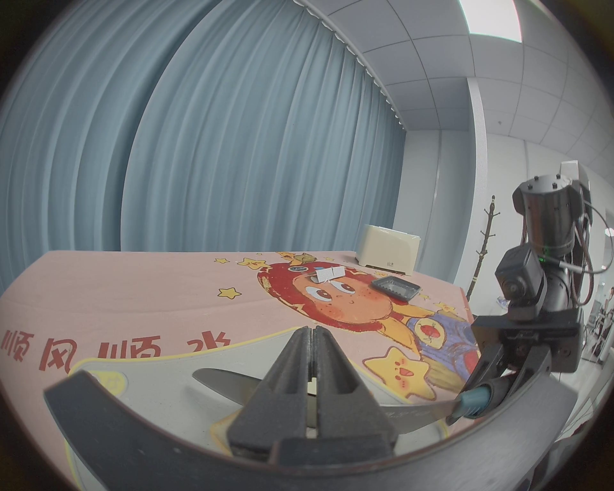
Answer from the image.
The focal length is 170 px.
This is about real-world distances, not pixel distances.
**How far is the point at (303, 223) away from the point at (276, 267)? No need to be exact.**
As the crow flies, the point at (303, 223) to the point at (276, 267) is 1.0 meters.

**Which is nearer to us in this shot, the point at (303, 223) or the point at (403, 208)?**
Between the point at (303, 223) and the point at (403, 208), the one closer to the camera is the point at (303, 223).

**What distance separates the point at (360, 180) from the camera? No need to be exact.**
The distance between the camera and the point at (360, 180) comes out to 1.7 meters.

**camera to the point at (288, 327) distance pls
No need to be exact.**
The distance between the camera and the point at (288, 327) comes out to 0.2 meters.

